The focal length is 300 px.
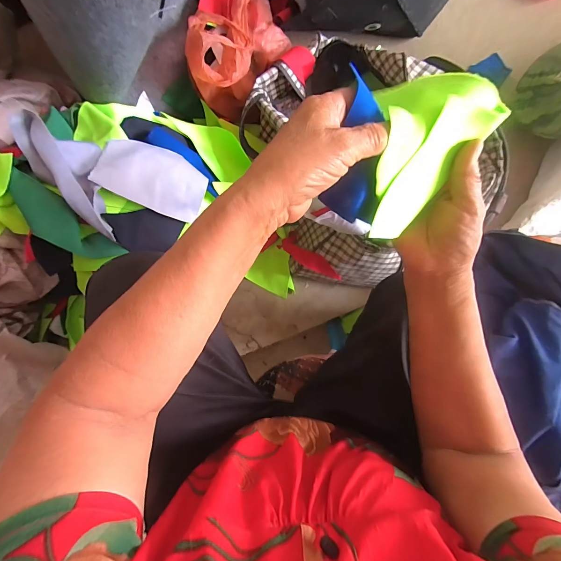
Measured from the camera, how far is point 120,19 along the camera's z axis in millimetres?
331

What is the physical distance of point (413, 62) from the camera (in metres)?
0.498

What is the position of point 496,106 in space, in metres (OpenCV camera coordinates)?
(0.166, -0.136, 0.234)

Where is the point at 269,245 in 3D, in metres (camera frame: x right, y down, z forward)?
(-0.027, -0.081, 0.660)

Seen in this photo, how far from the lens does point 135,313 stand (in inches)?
7.89

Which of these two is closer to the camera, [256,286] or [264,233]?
[264,233]

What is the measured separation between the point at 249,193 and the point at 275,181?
0.018 metres

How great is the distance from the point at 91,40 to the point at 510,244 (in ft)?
2.493

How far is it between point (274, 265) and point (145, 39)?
1.457 ft

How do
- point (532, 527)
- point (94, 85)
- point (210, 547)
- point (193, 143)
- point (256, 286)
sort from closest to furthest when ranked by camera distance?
point (210, 547) → point (532, 527) → point (94, 85) → point (193, 143) → point (256, 286)

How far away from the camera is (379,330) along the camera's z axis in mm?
407

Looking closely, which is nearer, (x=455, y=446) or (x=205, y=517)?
(x=205, y=517)

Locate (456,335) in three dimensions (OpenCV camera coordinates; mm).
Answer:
(164, 50, 294)

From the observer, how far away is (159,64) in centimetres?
55.4

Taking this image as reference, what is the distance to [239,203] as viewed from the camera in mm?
191

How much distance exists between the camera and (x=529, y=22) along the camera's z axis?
68.9 cm

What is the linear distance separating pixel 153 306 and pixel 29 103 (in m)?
0.545

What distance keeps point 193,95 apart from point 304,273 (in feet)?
1.457

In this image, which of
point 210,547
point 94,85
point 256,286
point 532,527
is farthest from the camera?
point 256,286

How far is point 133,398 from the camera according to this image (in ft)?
0.695

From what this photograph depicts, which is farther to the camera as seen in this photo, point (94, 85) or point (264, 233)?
point (94, 85)

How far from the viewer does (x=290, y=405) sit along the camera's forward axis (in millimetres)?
399

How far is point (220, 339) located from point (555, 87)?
0.761 metres
